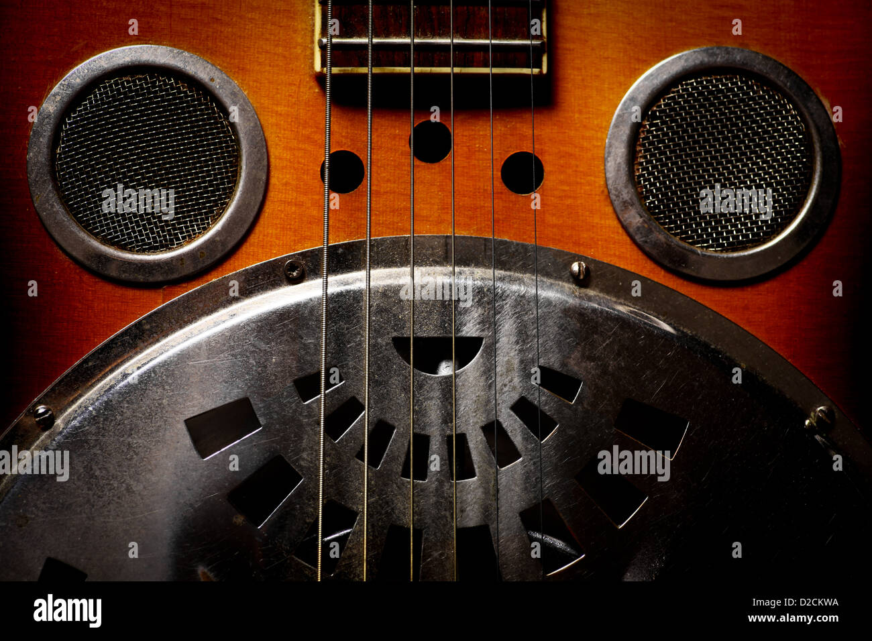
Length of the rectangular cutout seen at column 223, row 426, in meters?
Approximately 0.017 m.
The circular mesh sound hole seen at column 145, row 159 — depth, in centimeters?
22.5 cm or so.
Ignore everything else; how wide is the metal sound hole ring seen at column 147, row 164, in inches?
2.4 in wide.
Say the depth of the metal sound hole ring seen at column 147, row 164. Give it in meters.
Close to 0.225 m.
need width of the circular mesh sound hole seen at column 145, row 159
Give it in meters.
It measures about 0.046 m.
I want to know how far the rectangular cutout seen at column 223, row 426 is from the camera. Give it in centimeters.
Depth: 22.0 cm.
